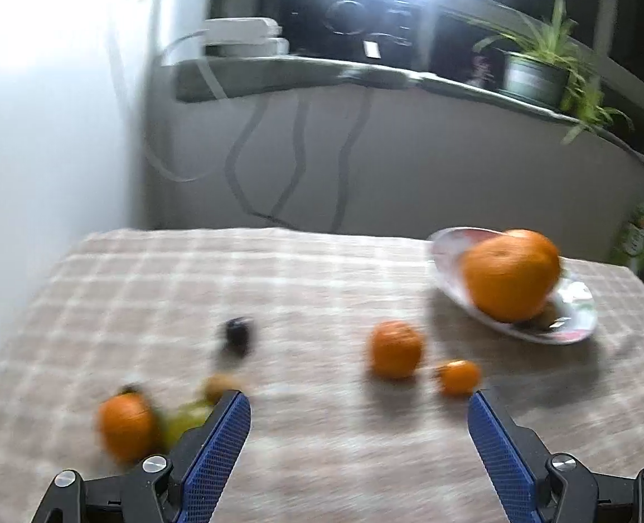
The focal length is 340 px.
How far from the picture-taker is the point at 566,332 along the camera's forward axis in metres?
0.231

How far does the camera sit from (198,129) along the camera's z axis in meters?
0.557

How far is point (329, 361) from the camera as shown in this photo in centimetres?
22.8

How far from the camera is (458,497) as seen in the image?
5.55 inches

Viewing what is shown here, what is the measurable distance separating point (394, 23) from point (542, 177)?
1.510ft

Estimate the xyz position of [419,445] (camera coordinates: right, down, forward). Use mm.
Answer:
(55, 106, 172)

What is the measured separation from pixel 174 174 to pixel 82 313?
42.0 cm

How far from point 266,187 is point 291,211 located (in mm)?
68

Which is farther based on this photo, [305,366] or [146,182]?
[146,182]

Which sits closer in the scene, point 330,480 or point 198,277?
point 330,480

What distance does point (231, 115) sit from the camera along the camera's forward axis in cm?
54.3

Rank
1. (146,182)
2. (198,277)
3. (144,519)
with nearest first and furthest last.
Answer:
(144,519), (198,277), (146,182)

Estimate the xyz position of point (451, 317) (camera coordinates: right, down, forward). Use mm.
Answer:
(110, 47, 275)

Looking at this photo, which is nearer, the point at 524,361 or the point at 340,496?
the point at 340,496

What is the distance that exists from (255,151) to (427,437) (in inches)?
20.80

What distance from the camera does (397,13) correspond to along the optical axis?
1.873ft

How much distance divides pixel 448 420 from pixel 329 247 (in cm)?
21.5

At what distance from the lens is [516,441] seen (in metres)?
0.071

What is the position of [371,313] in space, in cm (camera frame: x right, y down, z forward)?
(4.0, 4.2, 27.3)

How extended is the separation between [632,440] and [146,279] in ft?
1.442

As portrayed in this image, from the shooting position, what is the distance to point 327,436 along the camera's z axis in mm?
177

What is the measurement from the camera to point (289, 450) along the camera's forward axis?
16.8 cm

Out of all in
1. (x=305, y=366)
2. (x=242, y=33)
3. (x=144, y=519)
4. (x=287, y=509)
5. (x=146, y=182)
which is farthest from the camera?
(x=146, y=182)
